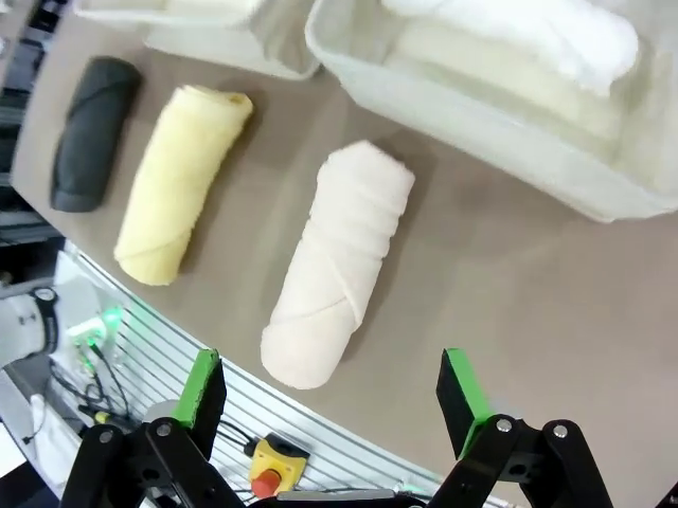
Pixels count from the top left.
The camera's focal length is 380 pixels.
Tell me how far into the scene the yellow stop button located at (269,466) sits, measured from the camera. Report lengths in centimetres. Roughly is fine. 53 cm
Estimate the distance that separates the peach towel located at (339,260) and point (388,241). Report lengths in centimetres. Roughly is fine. 5 cm
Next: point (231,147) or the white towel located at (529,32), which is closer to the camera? the white towel located at (529,32)
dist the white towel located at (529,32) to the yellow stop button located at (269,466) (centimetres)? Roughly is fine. 63 cm
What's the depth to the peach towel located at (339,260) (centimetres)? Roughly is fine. 30 cm
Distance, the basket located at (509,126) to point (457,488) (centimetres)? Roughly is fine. 19 cm
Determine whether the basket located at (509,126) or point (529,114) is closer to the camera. the basket located at (509,126)
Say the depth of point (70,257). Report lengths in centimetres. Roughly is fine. 70 cm
